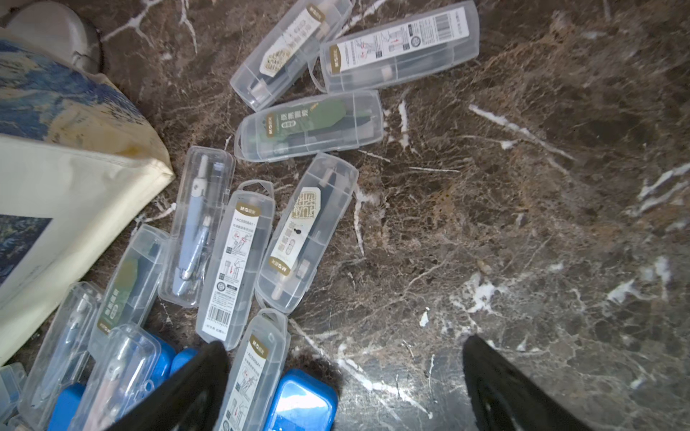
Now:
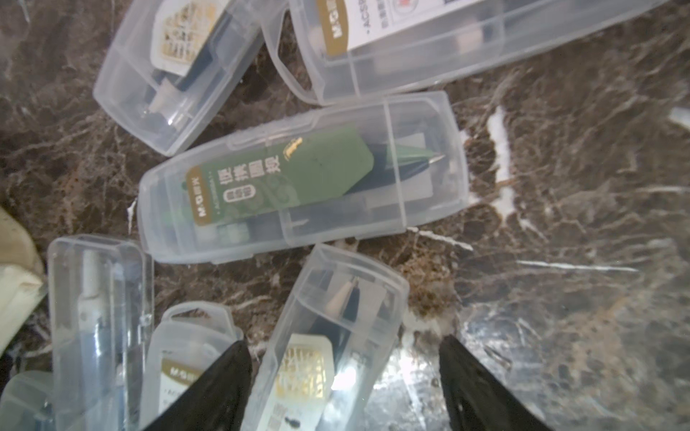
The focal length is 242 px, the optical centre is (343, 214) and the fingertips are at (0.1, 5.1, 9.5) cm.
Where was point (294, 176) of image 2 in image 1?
[313, 117]
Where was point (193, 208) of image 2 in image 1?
[267, 130]
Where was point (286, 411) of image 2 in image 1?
[295, 225]
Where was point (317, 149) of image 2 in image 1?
[324, 107]
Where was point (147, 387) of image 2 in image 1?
[223, 221]
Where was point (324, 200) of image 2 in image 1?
[324, 128]
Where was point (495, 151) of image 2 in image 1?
[401, 118]
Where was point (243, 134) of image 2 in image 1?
[293, 101]
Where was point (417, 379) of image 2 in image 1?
[361, 227]
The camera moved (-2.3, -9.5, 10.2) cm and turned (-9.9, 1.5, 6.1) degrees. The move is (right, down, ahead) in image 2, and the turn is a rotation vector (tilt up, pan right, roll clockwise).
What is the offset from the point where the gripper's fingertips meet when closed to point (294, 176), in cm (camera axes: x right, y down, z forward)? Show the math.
Same point in image 1: (313, 117)
Lens distortion: small, but non-square pixels can throw off triangulation
Depth ≈ 8.7 cm
Right of the camera = (x - centre x) × depth / focal length = (294 - 343) × 8.7 / 242 = -1.8 cm
Down from the camera = (y - centre y) × depth / focal length = (176 - 214) × 8.7 / 242 = -1.4 cm
From the fingertips = (right, down, depth) - fingertips = (-1.8, -1.4, 8.7) - (0.1, 5.1, 9.5) = (-1.9, -6.5, -0.8) cm
Between the fingers? no
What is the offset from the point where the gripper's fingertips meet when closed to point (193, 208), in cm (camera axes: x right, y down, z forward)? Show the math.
Same point in image 1: (267, 130)
Lens distortion: small, but non-square pixels can throw off triangulation
Depth ≈ 9.7 cm
Right of the camera = (x - centre x) × depth / focal length = (193 - 343) × 9.7 / 242 = -6.0 cm
Down from the camera = (y - centre y) × depth / focal length = (208 - 214) × 9.7 / 242 = -0.2 cm
From the fingertips = (right, down, depth) - fingertips = (-6.0, -0.2, 9.7) - (0.1, 5.1, 9.5) = (-6.1, -5.3, 0.2) cm
Between the fingers? no
